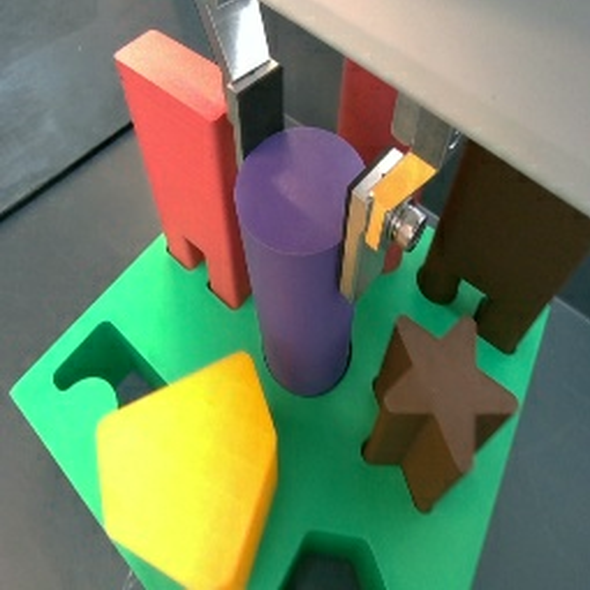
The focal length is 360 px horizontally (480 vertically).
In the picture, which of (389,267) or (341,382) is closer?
(341,382)

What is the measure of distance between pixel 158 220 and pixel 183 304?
0.13m

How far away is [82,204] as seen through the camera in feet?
1.08

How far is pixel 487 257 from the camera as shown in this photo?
7.41 inches

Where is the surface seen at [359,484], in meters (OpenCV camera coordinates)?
(0.032, 0.070, 0.178)

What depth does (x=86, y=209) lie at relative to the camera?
1.073ft

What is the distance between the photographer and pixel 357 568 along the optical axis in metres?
0.20

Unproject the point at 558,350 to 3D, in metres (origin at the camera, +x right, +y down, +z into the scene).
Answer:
(0.199, 0.031, 0.273)

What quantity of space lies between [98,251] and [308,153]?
234mm

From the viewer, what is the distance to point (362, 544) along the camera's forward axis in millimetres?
172

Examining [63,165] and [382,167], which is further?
[63,165]

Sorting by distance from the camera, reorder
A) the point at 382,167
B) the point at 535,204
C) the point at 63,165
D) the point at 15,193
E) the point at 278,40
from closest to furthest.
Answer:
the point at 382,167, the point at 535,204, the point at 15,193, the point at 63,165, the point at 278,40

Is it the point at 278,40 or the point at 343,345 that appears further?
the point at 278,40

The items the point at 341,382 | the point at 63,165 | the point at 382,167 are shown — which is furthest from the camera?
the point at 63,165

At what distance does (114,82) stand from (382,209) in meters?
0.37

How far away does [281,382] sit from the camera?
197 mm

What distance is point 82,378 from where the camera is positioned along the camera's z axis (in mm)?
219

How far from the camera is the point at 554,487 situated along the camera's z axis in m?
0.23

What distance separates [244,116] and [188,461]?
0.333ft

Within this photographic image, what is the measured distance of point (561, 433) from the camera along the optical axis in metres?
0.24

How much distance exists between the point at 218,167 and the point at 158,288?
96mm

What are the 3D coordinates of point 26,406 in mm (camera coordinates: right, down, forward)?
(-145, 45, 191)

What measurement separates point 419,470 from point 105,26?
0.42m
